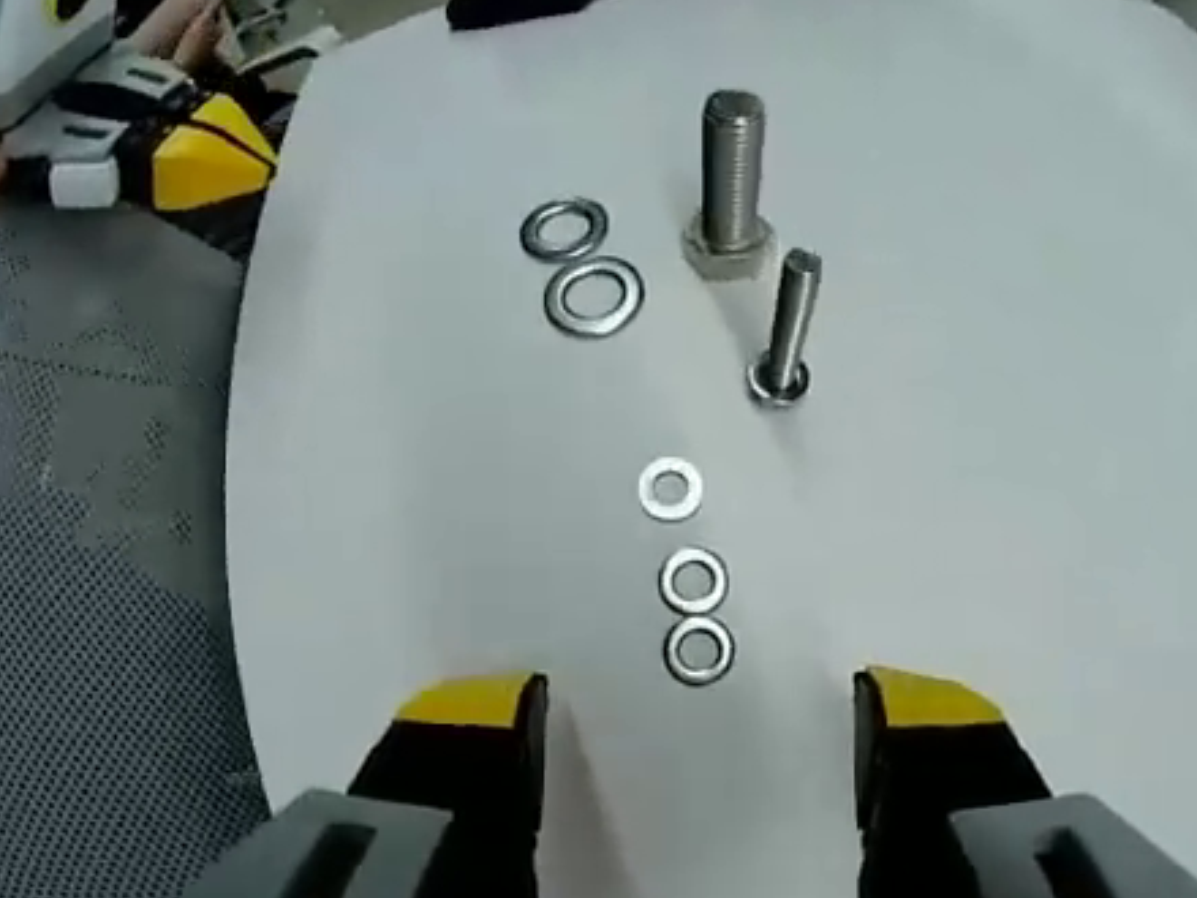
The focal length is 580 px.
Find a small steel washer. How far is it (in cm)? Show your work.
Pixel: (594, 327)
Endpoints: (545, 296), (643, 296)
Size in pixels = 643 - 545 = 98 px
Physical size ≈ 3.6 cm
Depth = focal length * physical size / size in pixels = 580 * 3.6 / 98 = 21.3 cm
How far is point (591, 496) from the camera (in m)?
0.17
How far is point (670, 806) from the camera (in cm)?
12.9
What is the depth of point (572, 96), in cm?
26.7
